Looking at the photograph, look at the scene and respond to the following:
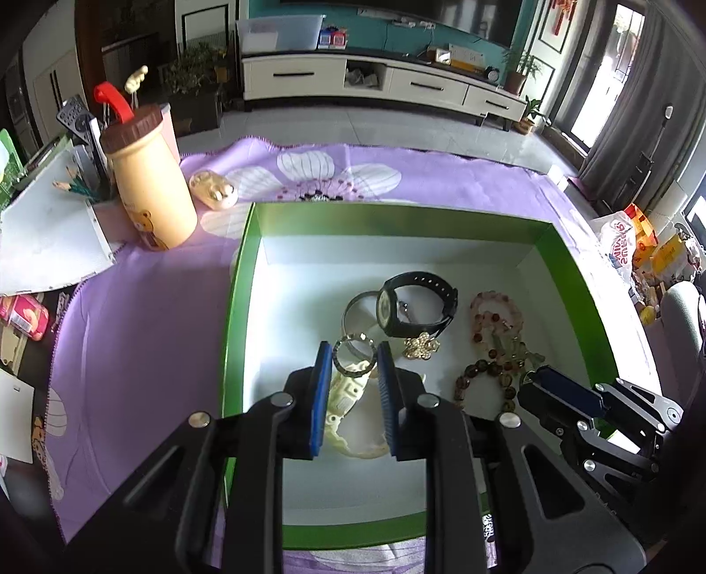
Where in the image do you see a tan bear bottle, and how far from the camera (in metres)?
[150,186], 0.176 metres

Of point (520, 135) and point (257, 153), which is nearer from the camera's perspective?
point (257, 153)

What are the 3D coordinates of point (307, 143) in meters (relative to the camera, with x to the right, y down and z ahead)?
(-0.220, -0.665, 1.191)

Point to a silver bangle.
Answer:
(360, 309)

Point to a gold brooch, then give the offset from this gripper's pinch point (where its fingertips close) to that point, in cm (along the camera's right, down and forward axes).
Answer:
[422, 347], offset (5.1, 1.5, 6.0)

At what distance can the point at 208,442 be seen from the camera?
5.8 cm

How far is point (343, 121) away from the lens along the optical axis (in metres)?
1.363

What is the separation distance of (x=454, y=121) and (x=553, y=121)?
1330 millimetres

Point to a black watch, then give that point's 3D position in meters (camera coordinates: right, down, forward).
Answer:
(419, 305), at (0.057, 0.022, 0.228)

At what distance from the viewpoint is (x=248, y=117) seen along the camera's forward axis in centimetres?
132.9

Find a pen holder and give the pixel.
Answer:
(88,186)

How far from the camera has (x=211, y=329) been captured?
194 millimetres

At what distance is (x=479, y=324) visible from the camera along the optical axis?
219 mm

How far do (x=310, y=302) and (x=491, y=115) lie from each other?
228.4 centimetres

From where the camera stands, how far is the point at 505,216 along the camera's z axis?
20.5cm

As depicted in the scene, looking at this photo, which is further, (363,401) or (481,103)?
(481,103)

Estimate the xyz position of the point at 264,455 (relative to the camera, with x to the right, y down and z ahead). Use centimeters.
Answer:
(-2.2, 4.4, 5.5)

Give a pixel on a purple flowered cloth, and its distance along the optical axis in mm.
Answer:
(133, 309), 188 mm

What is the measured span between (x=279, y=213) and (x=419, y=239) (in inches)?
4.56

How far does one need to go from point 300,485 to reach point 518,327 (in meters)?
0.226

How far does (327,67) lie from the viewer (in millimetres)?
1204

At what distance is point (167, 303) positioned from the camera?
0.198 m

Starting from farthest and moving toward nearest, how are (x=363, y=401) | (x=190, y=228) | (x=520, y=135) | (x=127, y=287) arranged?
(x=520, y=135)
(x=190, y=228)
(x=127, y=287)
(x=363, y=401)
